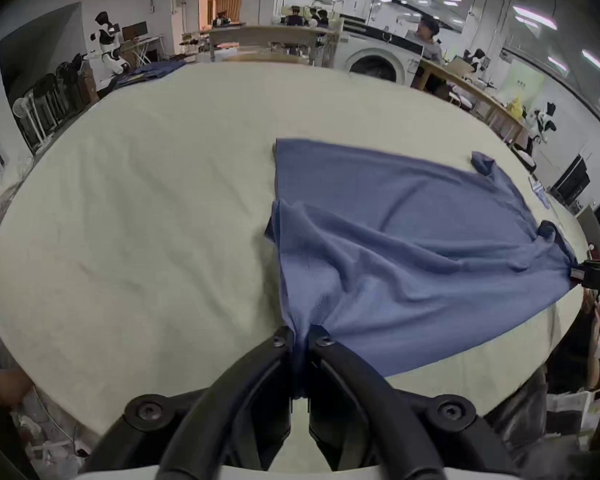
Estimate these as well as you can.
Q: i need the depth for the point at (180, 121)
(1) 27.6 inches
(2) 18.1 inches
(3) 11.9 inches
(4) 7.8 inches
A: 3
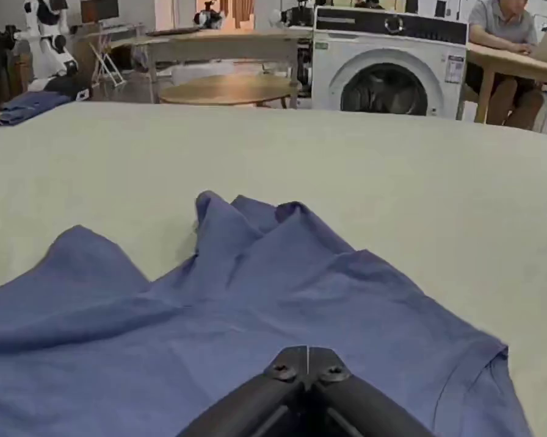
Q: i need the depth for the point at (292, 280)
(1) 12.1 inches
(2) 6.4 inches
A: 1
